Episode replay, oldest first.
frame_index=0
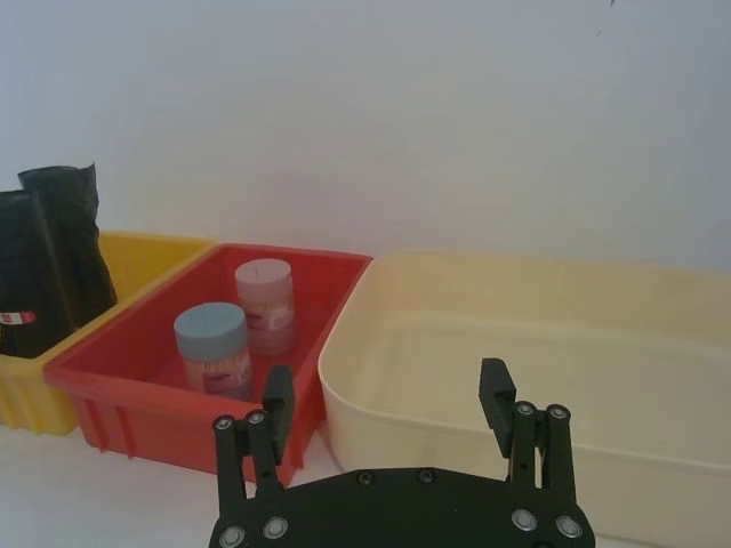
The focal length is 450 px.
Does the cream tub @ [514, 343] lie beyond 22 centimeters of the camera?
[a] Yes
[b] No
[a]
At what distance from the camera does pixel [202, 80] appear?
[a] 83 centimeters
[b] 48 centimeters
[b]
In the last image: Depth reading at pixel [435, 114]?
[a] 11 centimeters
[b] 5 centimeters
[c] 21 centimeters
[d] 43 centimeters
[d]
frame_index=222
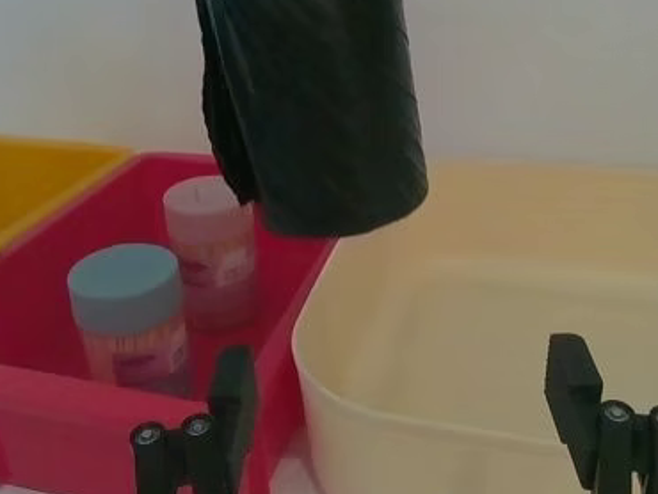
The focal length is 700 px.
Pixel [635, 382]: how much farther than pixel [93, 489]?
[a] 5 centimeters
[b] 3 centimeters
[a]
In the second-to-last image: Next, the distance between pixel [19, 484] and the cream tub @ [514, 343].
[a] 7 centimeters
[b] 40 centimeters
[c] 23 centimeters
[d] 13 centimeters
[b]
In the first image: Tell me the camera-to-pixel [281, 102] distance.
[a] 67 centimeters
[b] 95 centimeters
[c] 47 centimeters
[c]
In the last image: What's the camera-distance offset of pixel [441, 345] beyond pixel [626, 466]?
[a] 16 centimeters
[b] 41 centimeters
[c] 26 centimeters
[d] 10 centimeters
[c]
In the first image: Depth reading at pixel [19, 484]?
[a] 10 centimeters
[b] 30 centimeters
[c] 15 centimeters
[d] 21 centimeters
[b]
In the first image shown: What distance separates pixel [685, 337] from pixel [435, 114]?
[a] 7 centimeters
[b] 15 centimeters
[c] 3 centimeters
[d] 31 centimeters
[d]
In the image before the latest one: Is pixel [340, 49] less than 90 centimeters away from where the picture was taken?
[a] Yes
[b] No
[a]
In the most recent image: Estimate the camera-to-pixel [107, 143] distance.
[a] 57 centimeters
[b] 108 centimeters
[a]
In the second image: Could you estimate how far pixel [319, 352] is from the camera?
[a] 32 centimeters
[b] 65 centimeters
[a]
